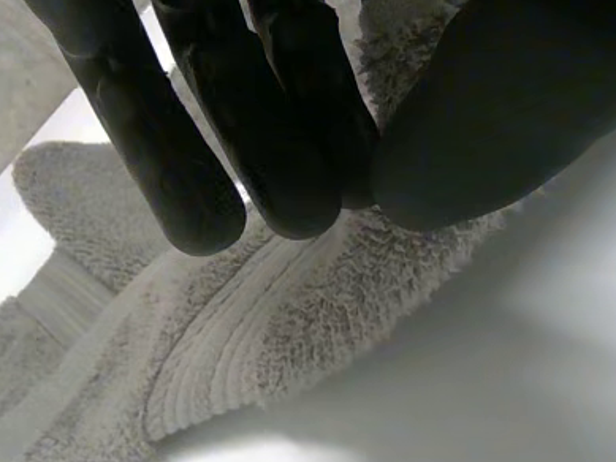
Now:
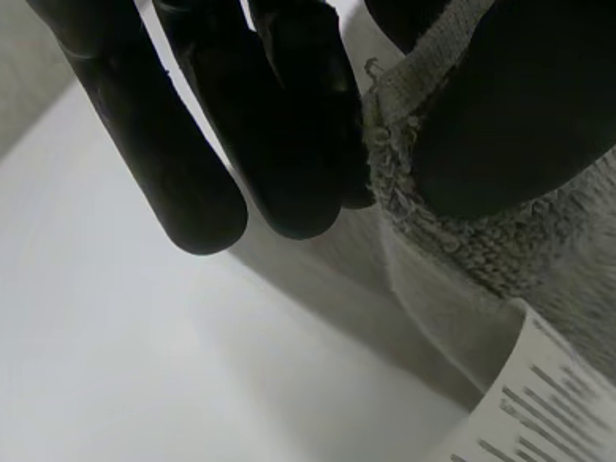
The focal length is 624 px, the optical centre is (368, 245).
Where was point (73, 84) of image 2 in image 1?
out of view
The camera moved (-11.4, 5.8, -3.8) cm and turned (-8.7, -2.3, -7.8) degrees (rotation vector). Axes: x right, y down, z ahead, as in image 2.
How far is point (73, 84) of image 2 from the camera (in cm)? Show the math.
Match in image 1: out of view, so can't triangulate
Estimated depth ≈ 66.1 cm
